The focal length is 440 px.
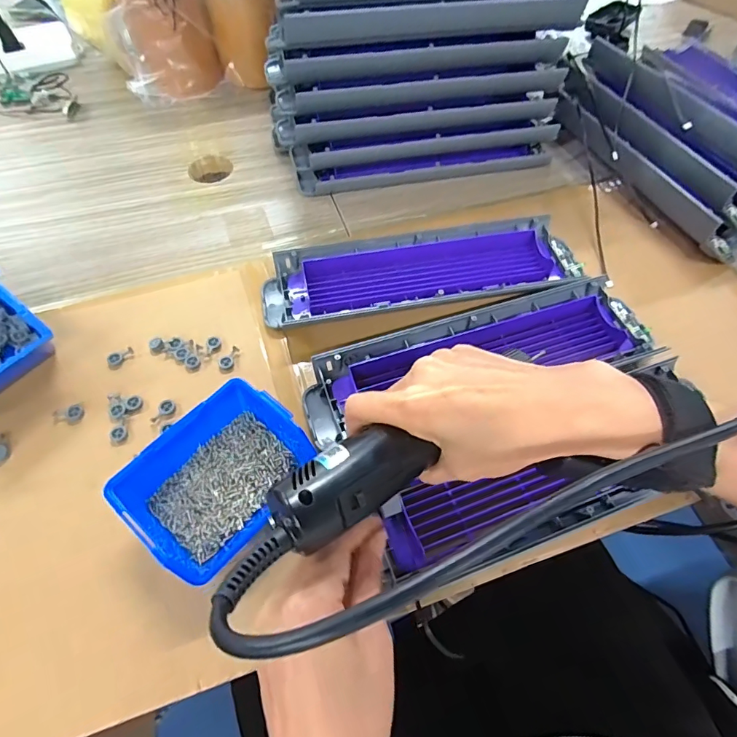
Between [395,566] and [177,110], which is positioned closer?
[395,566]

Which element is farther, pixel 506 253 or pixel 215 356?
pixel 506 253

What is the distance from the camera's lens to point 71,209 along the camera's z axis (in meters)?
0.480

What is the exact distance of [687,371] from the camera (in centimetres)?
43.8

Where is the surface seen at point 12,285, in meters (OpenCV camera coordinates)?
(-0.336, -0.078, 0.417)

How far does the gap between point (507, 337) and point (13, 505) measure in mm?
392

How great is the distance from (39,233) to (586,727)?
27.62 inches

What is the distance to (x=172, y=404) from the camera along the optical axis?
0.345 metres

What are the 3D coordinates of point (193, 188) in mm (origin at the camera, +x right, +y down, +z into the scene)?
(-199, -204, 502)

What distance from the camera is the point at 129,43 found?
1.878ft

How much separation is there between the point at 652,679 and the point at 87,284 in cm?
64.5

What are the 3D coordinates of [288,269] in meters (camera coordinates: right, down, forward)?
(-0.074, -0.091, 0.406)

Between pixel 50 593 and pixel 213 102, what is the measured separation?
60.1 centimetres

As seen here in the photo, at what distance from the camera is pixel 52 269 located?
0.433 meters

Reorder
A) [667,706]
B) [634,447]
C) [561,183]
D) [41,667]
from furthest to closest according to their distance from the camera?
1. [561,183]
2. [667,706]
3. [41,667]
4. [634,447]

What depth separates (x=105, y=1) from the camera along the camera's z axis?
1.775ft

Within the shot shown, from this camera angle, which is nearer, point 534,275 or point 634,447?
point 634,447

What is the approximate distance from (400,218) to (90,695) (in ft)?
1.530

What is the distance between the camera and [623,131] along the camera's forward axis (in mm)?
466

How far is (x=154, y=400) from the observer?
13.82 inches

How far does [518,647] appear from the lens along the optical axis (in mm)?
432

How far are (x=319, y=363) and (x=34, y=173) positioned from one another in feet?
1.454

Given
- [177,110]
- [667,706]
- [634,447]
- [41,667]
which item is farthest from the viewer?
[177,110]
